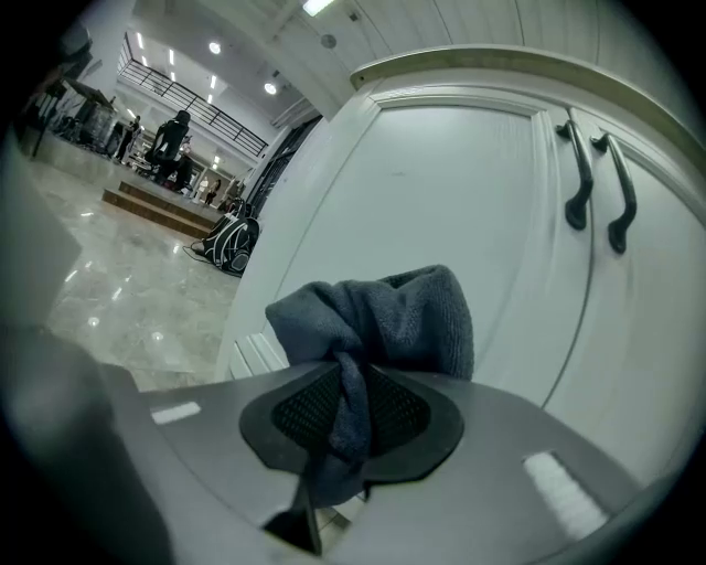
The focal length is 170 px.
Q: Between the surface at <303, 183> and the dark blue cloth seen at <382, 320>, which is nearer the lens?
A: dark blue cloth seen at <382, 320>
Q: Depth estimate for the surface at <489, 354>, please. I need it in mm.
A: 73
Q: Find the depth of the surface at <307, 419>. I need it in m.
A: 0.07
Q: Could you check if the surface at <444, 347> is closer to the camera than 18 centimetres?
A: Yes
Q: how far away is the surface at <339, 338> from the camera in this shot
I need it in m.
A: 0.10
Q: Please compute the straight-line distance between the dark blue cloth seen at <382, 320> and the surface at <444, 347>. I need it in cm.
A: 4
